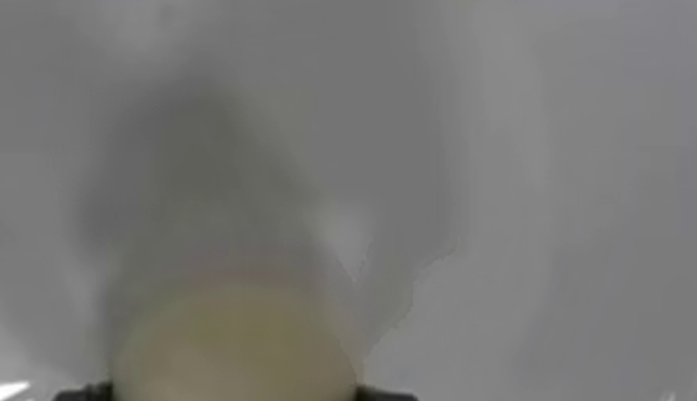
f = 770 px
Q: Depth of the spot at pixel column 454, row 57 from the viewer? Answer in a sentence.
A: From where the picture was taken, the spot at pixel column 454, row 57 is about 0.257 m away.
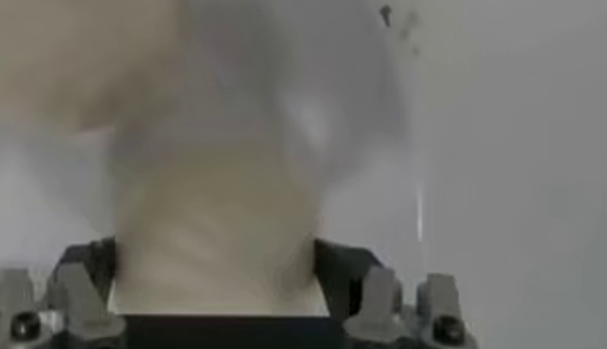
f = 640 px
Q: Depth of the spot at pixel column 2, row 248 from the viewer? Answer in a sentence.
A: From where the picture was taken, the spot at pixel column 2, row 248 is about 0.222 m away.
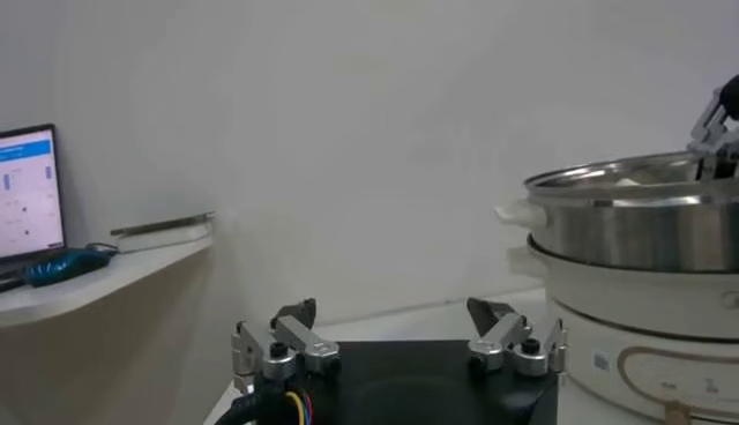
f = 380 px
Q: Depth of the spot at pixel column 707, row 21 from the viewer? Answer in a sentence.
A: From where the picture was taken, the spot at pixel column 707, row 21 is about 0.639 m away.
